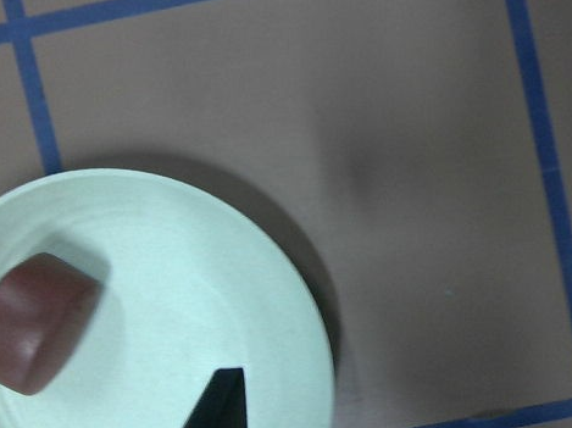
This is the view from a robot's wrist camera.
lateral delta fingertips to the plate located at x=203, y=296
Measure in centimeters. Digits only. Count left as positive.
+9.7
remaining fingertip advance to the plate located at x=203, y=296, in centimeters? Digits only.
12.1
